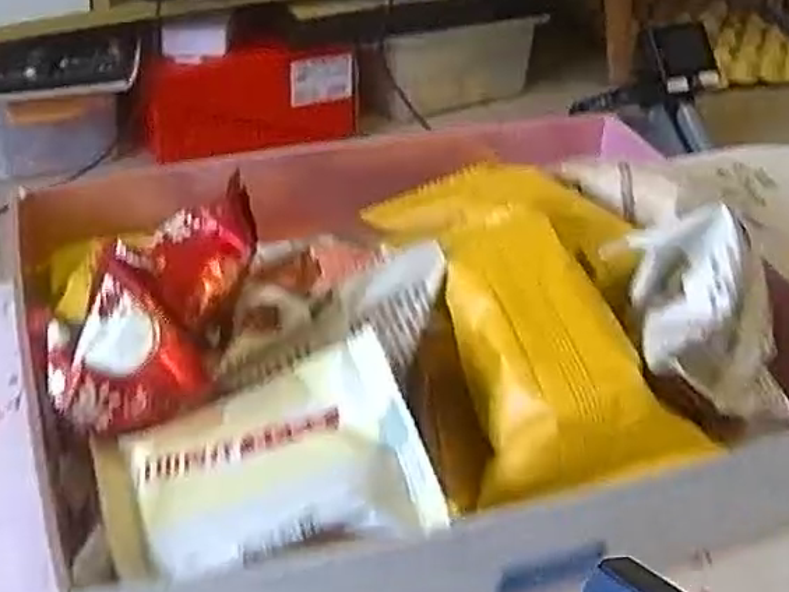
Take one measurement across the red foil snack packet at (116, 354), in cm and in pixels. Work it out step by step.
Real span ≈ 4.0 cm
Edges: (52, 401), (171, 316)
Span in the image = √((171 - 52)² + (401 - 316)²) = 146 px
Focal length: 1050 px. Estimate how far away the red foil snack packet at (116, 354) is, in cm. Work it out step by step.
Distance from the camera = focal length · real span / span in the image = 1050 · 4.0 / 146 = 28.8 cm
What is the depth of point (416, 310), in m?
0.311
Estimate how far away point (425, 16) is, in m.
1.120
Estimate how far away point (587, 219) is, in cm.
34.0
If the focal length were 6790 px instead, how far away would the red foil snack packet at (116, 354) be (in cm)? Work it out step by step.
Distance from the camera = focal length · real span / span in the image = 6790 · 4.0 / 146 = 186.0 cm
